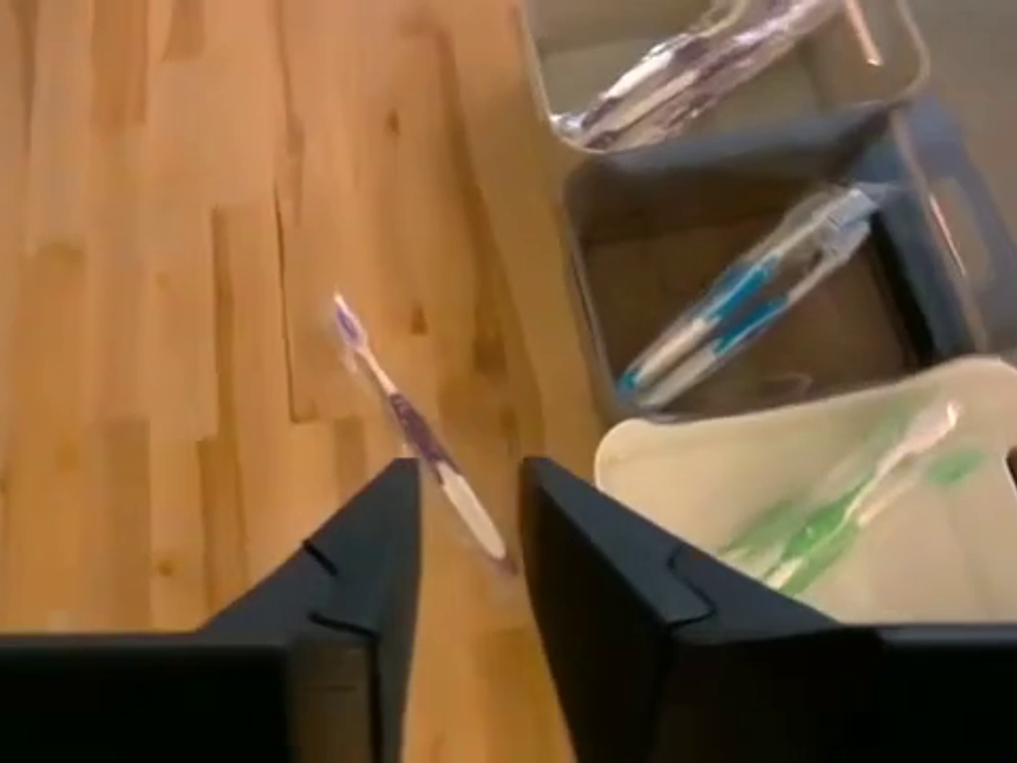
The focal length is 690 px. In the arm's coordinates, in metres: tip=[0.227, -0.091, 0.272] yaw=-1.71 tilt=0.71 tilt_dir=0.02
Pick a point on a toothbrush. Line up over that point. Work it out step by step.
Toothbrush: pixel (443, 465)
Going straight down, the gripper lands at: (504, 581)
Gap right in the image: about -0.032 m
Gap up in the image: about 0.063 m
Image right, in the arm's axes = (cos(yaw), sin(yaw)) = (cos(-1.71), sin(-1.71)) = (-0.139, -0.990)
Image up, in the arm's axes = (-sin(yaw), cos(yaw)) = (0.990, -0.139)
Move = gap right * image right + gap up * image up = -0.032 * (-0.139, -0.990) + 0.063 * (0.990, -0.139) = (0.067, 0.023) m
New position = tip + move = (0.227, -0.091) + (0.067, 0.023) = (0.294, -0.068) m
Distance to move = sqrt(0.067^2 + 0.023^2) = 0.071 m
Lined up already (within 0.02 m)? 0.071 >= 0.02, so no
